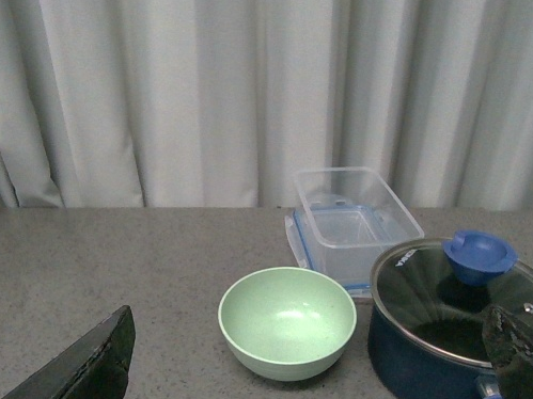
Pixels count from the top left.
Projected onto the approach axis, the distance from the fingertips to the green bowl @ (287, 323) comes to 11 in.
